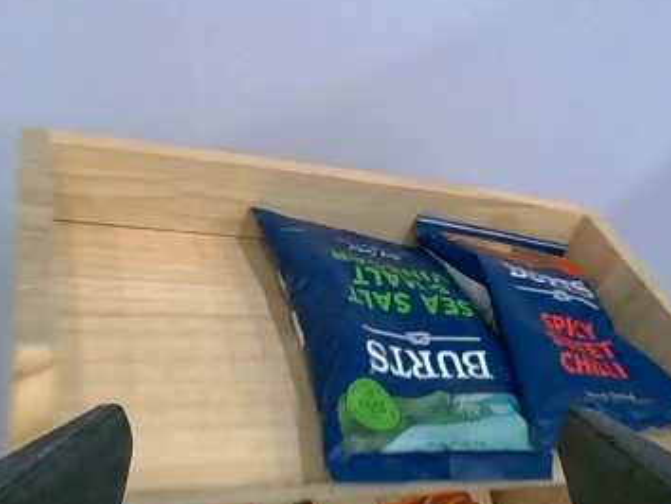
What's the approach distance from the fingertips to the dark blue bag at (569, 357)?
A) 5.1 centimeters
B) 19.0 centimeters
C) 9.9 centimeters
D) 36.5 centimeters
B
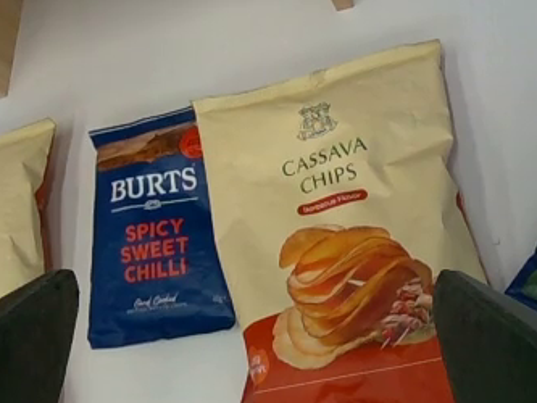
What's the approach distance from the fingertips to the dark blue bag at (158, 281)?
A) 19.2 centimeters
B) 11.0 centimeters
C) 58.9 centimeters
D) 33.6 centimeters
A
